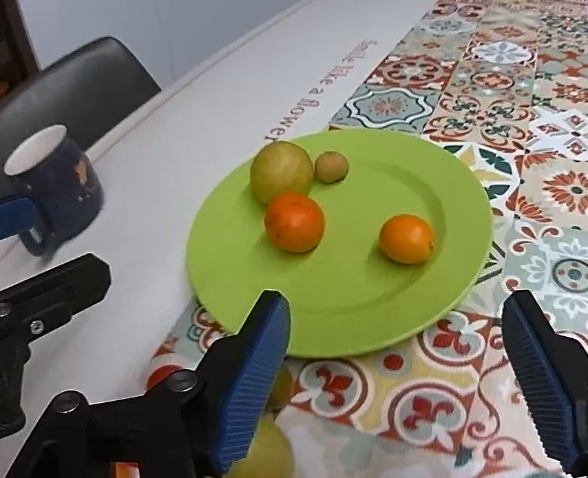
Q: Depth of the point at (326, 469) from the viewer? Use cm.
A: 19.9 cm.
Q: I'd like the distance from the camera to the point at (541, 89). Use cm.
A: 39.1 cm.
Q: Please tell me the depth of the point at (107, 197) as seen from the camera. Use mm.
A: 416 mm.
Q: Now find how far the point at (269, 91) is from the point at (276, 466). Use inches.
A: 16.9 in.
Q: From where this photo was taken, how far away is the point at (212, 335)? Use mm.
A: 273 mm.
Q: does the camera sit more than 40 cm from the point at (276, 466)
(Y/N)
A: N.
